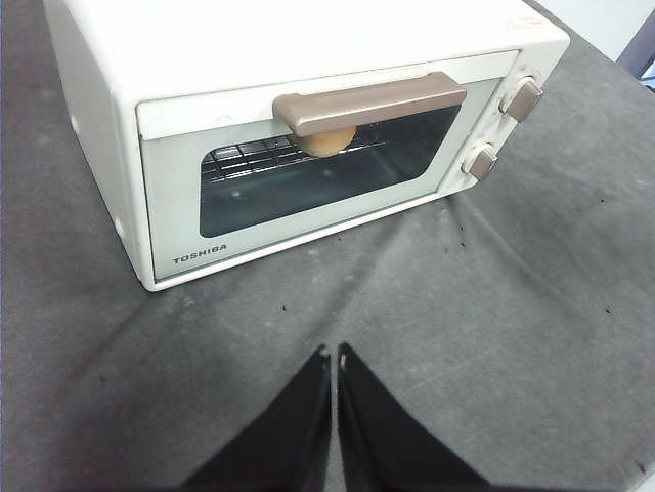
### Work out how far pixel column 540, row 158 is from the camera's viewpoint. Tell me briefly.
Around 65.0 centimetres.

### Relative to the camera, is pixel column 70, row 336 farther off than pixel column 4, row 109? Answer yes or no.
No.

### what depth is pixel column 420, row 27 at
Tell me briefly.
Close to 32.8 centimetres.

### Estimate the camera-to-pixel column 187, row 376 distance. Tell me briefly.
Somewhere near 34.7 centimetres.

